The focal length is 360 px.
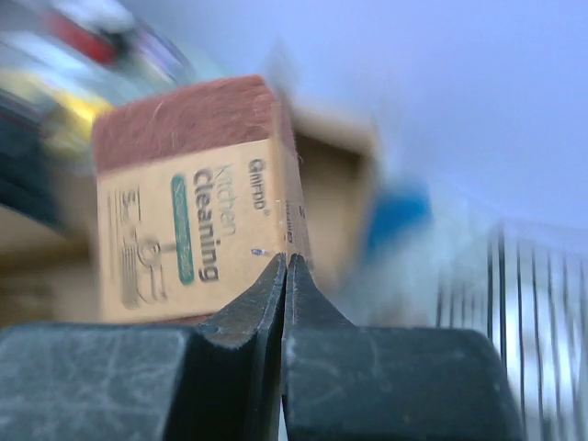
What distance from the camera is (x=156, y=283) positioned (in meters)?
0.17

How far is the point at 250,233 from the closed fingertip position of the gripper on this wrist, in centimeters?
2.7

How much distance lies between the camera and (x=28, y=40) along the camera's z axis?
64.9cm

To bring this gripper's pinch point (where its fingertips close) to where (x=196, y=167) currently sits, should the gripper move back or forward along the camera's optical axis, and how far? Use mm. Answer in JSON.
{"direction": "forward", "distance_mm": 27}

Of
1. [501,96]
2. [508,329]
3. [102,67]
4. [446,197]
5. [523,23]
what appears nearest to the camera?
[523,23]

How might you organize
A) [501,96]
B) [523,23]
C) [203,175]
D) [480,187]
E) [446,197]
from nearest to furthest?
[203,175], [523,23], [501,96], [480,187], [446,197]

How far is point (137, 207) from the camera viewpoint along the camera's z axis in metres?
0.18

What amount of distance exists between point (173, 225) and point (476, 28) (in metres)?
0.45

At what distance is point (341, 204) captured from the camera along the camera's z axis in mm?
617

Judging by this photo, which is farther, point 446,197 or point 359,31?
point 446,197

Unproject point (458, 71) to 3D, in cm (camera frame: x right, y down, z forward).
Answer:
(21.3, -19.9, 48.3)

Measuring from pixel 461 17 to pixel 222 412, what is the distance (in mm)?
522

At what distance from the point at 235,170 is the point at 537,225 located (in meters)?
0.55

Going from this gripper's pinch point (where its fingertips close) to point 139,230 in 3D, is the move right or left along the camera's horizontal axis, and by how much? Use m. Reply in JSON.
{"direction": "left", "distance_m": 0.075}

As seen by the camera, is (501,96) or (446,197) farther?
(446,197)

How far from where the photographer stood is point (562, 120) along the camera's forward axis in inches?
17.43

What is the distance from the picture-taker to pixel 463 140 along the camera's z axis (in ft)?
1.78

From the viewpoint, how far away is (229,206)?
0.17m

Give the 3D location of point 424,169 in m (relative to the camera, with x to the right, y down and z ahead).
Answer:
(0.212, -0.085, 0.623)

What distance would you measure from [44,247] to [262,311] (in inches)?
17.53

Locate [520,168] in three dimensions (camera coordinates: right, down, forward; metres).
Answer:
(0.315, -0.072, 0.514)

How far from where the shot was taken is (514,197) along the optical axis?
54.9 cm

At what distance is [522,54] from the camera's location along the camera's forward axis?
425 millimetres

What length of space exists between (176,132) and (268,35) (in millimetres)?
542

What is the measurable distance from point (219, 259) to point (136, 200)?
5.4 centimetres

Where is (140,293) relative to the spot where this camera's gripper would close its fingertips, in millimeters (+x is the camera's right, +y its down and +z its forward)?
(-73, 18, 24)

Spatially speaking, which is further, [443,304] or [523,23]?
[443,304]
